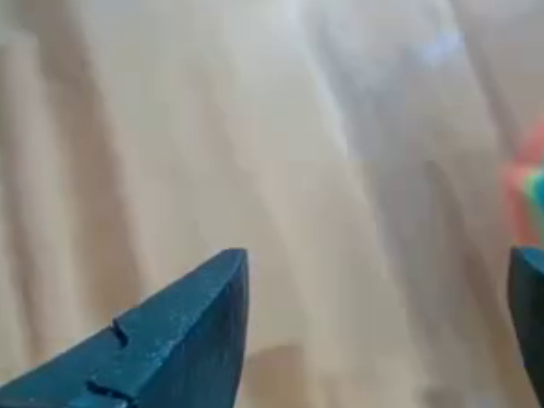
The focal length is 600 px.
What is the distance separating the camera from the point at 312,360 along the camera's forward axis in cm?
32.9

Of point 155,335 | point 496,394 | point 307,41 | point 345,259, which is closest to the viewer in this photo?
point 155,335

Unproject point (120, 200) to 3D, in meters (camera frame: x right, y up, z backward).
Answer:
(-0.091, 0.003, -0.377)

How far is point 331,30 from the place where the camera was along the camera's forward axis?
34.6cm

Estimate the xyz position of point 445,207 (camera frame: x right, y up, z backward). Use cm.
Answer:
(9.3, -0.2, -31.5)

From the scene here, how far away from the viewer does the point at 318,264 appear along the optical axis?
13.13 inches

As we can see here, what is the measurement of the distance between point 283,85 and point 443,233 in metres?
0.126

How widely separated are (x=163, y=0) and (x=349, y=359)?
24.8 cm

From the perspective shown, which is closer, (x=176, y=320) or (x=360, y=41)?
(x=176, y=320)

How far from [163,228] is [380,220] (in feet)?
0.428

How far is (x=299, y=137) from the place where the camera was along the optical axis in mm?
345

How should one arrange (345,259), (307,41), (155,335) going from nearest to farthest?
(155,335)
(345,259)
(307,41)

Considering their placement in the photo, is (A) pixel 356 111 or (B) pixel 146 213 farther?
(B) pixel 146 213

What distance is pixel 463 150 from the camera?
31.5 cm

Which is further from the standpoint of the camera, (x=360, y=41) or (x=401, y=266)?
(x=360, y=41)

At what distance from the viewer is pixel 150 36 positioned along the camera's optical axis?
384 millimetres

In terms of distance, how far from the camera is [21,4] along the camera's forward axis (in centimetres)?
41.9

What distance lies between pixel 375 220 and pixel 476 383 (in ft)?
0.321

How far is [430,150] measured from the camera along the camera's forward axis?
1.051 ft

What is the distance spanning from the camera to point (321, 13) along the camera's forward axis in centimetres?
34.9

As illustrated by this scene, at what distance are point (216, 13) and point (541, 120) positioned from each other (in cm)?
20.3

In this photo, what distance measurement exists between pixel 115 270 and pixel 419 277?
0.595 feet

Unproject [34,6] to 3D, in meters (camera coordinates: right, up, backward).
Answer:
(-0.160, 0.135, -0.415)
